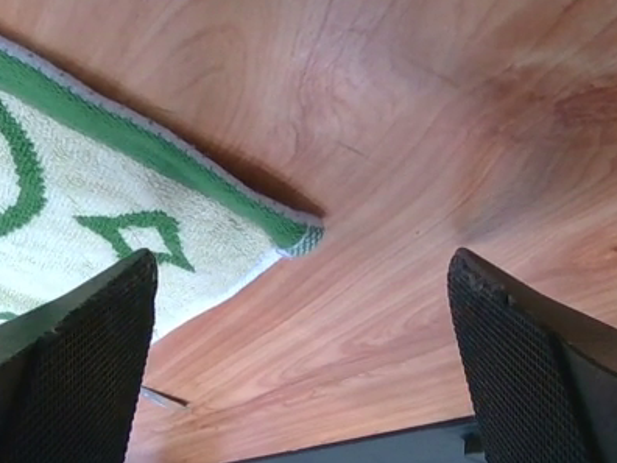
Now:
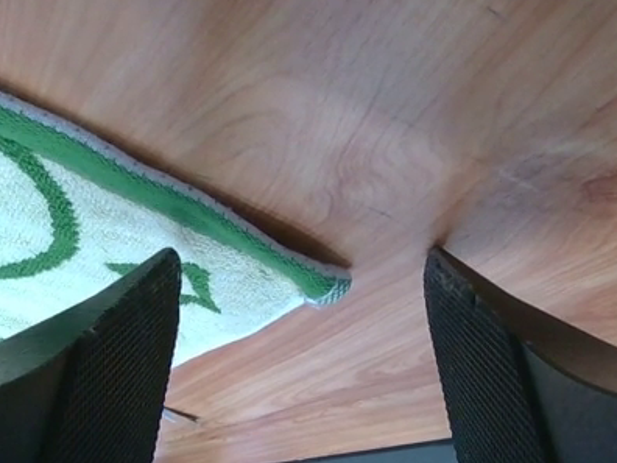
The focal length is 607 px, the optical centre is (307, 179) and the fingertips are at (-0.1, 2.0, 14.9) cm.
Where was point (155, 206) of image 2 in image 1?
[116, 144]
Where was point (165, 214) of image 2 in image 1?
[128, 153]
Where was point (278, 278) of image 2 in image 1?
[249, 228]
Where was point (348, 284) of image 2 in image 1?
[320, 233]
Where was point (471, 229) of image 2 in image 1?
[443, 166]
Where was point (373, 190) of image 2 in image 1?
[338, 120]
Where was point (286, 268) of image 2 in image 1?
[255, 214]
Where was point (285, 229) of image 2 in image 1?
[253, 171]
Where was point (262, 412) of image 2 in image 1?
[250, 394]
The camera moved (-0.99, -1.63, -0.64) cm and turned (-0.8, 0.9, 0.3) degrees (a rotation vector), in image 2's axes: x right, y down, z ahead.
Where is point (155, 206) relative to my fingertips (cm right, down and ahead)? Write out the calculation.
Match in image 1: (116, 144)
Lens distortion: small
Without the rotation = (116, 144) rotated by (0.8, -0.9, -0.3) degrees = (105, 136)
Disparity in y = 136 − 206 = -70 px
Pixels from centre = 136 − 179 = -43 px
Depth = (focal length × move down − pixels from centre × move ahead) ÷ disparity = (607 × (-1.63) − (-43) × (-0.64)) ÷ (-70) = (-989.41 − 27.52) ÷ (-70) = -1016.93 ÷ (-70) = 14.5 cm
Right of the camera = (x − centre x) × depth ÷ focal length = (155 − 307) × 14.5 ÷ 607 = -3.6 cm
Down from the camera = (y − centre y) × depth ÷ focal length = (206 − 179) × 14.5 ÷ 607 = 0.6 cm
From the fingertips = (right, down, depth) − fingertips = (-3.6, 0.6, 14.5) − (-0.1, 2.0, 14.9) = (-3.5, -1.4, -0.4) cm
Between the fingers? maybe
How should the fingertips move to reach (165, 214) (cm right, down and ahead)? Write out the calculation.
Match in image 1: (128, 153)
Lens distortion: small
Without the rotation = (128, 153) rotated by (0.8, -0.9, -0.3) degrees = (117, 145)
Disparity in y = 145 − 214 = -69 px
Pixels from centre = 145 − 179 = -34 px
Depth = (focal length × move down − pixels from centre × move ahead) ÷ disparity = (607 × (-1.63) − (-34) × (-0.64)) ÷ (-69) = (-989.41 − 21.76) ÷ (-69) = -1011.17 ÷ (-69) = 14.7 cm
Right of the camera = (x − centre x) × depth ÷ focal length = (165 − 307) × 14.7 ÷ 607 = -3.4 cm
Down from the camera = (y − centre y) × depth ÷ focal length = (214 − 179) × 14.7 ÷ 607 = 0.8 cm
From the fingertips = (right, down, depth) − fingertips = (-3.4, 0.8, 14.7) − (-0.1, 2.0, 14.9) = (-3.3, -1.2, -0.2) cm
Between the fingers? maybe
